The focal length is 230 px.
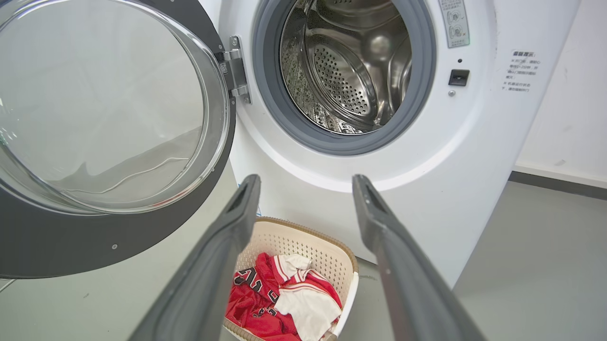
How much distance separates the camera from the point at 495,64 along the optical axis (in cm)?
28.1

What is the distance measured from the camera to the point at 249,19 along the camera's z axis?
1.468 ft

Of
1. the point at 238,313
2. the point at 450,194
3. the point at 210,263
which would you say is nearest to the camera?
the point at 210,263

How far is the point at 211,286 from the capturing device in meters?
0.06

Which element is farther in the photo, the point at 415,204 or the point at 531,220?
the point at 531,220

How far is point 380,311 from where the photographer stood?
526 millimetres

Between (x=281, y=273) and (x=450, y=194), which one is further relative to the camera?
(x=281, y=273)

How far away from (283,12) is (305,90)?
0.39 m

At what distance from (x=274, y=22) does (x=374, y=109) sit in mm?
462

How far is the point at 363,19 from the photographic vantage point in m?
0.67

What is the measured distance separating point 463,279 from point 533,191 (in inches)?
20.68

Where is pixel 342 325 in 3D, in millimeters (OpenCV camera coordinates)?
(64, 250, 367)

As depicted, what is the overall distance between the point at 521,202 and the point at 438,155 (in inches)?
25.90

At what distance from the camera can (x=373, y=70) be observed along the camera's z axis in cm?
73.2

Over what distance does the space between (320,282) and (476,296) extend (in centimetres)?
36.7

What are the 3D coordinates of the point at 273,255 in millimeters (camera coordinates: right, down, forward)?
(-74, 229, 613)

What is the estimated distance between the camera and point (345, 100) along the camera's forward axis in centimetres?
82.7

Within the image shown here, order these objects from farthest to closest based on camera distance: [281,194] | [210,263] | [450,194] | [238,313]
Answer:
[281,194] → [238,313] → [450,194] → [210,263]

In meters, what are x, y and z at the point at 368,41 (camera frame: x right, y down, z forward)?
(0.200, -0.382, 0.700)

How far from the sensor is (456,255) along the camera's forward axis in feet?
1.49

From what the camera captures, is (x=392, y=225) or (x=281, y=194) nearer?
(x=392, y=225)

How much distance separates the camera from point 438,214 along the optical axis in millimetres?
426

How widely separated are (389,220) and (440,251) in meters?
0.49
